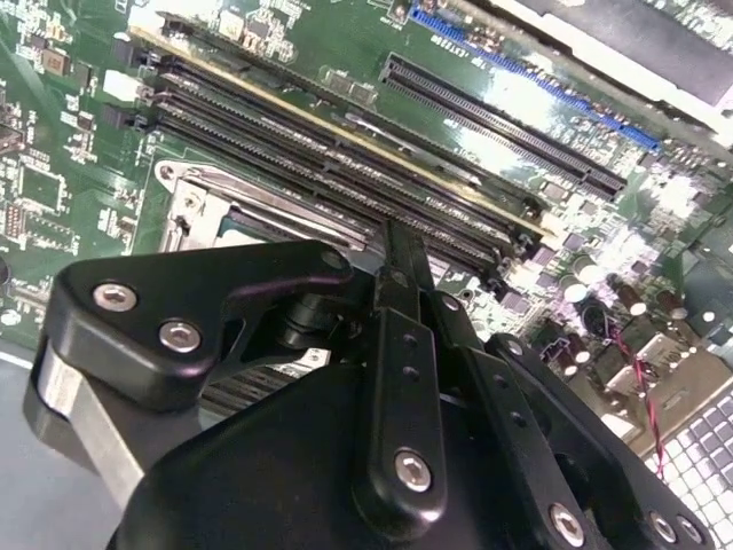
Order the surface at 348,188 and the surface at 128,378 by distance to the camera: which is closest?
The surface at 128,378
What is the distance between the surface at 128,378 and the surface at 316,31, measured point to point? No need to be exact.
0.12 m
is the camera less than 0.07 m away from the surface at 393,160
No
